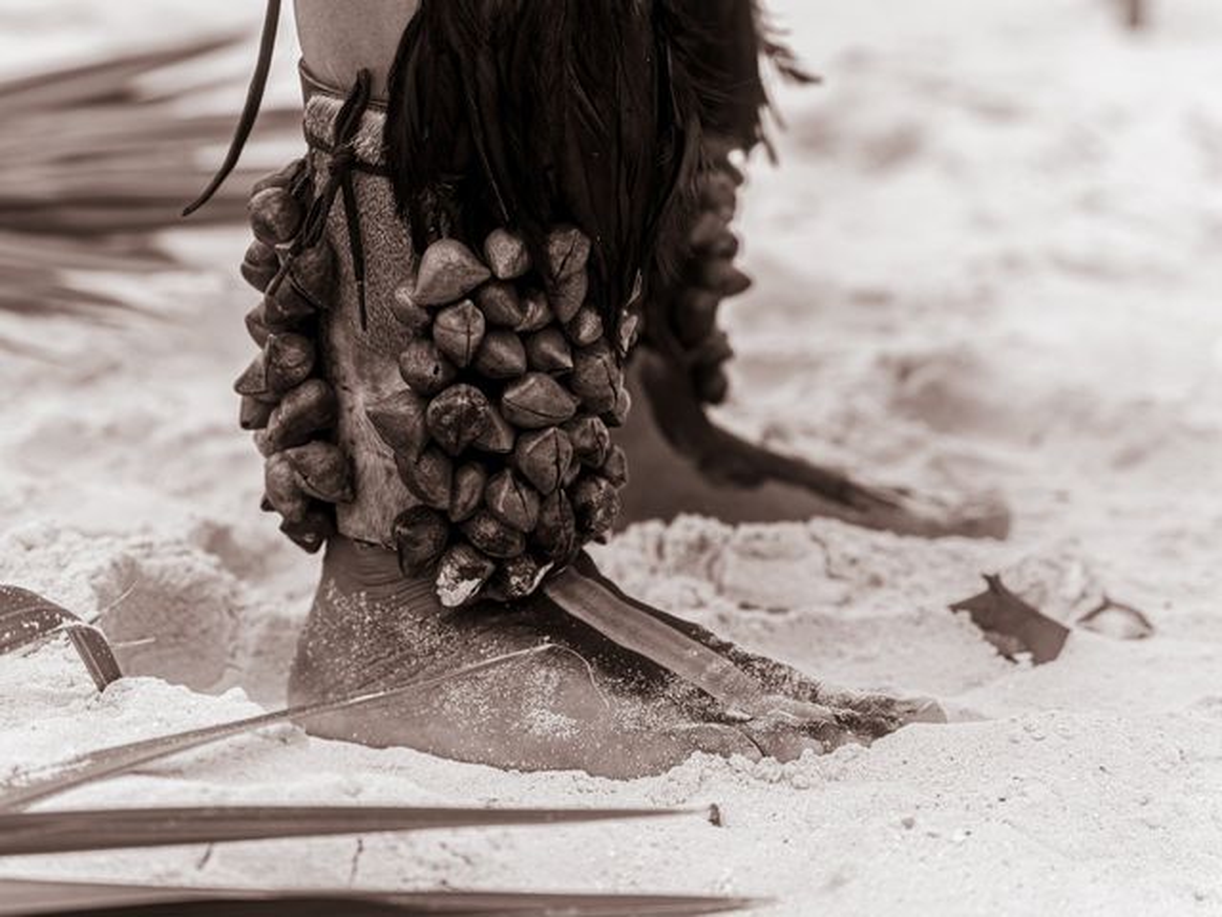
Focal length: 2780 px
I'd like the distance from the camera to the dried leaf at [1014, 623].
118.7 cm
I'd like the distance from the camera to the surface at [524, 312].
103.0 cm
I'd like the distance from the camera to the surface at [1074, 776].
101.3 cm
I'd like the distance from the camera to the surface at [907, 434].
148.7 cm
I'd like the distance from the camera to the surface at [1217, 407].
149.5 cm
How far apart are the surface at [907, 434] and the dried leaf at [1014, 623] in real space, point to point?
31.1 cm
